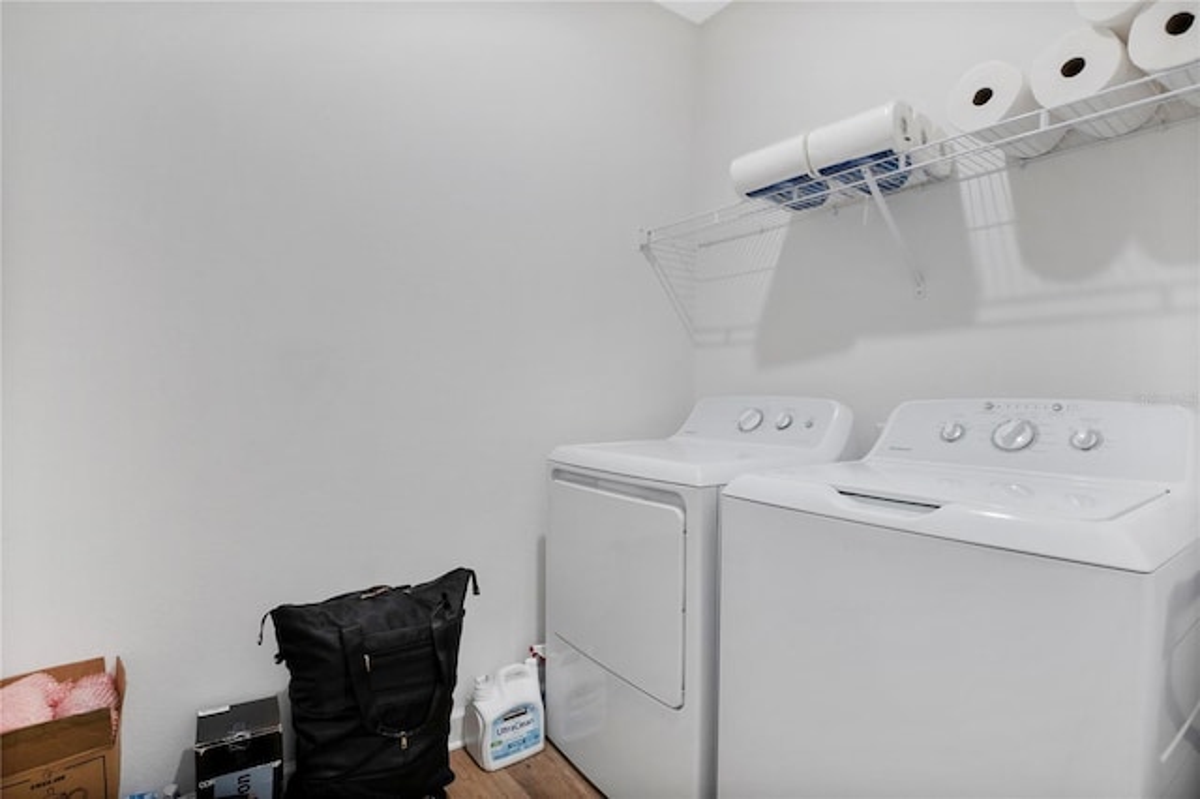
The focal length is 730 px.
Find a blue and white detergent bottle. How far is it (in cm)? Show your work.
Position in the image: (505, 717)
Edge pixels: (488, 769), (525, 661)
Span in the image = sqrt((525 - 488)^2 + (769 - 661)^2) = 114 px
Physical span ≈ 25.0 cm
Depth = focal length * physical span / span in the image = 730 * 25.0 / 114 = 160.1 cm
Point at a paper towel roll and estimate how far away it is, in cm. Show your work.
Position in the image: (1092, 81)
Edge pixels: (1041, 53), (1152, 115)
Span in the image = sqrt((1152 - 1041)^2 + (115 - 53)^2) = 127 px
Physical span ≈ 19.4 cm
Depth = focal length * physical span / span in the image = 730 * 19.4 / 127 = 111.5 cm
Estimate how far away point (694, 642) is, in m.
1.260
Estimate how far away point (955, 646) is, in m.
0.944
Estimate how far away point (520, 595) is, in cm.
173.7
